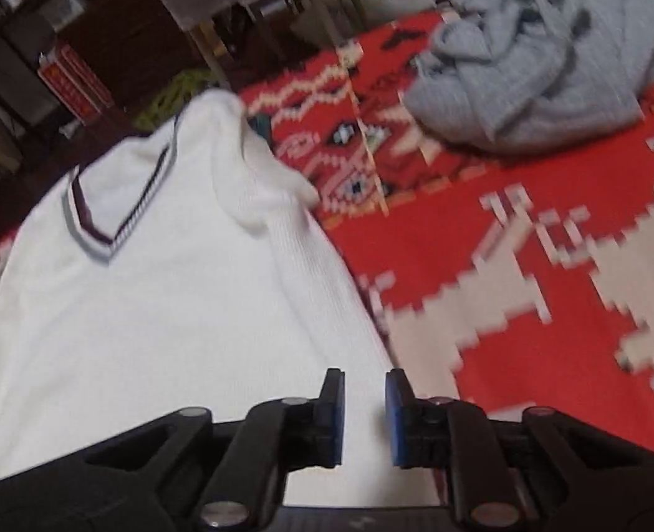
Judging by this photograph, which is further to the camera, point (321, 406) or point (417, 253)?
point (417, 253)

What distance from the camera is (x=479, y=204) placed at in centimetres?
25.7

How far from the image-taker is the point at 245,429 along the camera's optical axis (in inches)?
3.27

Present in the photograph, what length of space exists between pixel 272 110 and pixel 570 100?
0.848ft

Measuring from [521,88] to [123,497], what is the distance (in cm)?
26.2

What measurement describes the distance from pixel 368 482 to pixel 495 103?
0.212 meters

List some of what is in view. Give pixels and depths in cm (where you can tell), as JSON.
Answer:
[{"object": "red patterned blanket", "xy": [595, 256], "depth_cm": 20.9}, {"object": "white V-neck sweater", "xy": [153, 318]}]

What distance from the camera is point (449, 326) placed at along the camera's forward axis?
0.225 metres

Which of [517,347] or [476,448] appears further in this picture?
[517,347]

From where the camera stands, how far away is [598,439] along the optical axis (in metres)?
0.070

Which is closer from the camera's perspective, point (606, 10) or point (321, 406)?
point (321, 406)

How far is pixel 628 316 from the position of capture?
0.186 metres

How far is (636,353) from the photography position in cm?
17.6

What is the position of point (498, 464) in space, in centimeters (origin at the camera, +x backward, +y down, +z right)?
(-6.7, 3.3, 2.7)

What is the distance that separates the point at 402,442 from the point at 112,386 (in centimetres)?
26.2

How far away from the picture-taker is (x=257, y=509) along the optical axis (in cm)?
5.8

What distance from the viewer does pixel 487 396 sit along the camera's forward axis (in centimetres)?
19.7

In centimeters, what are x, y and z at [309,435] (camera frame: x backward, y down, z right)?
(-9.3, 3.5, -0.4)
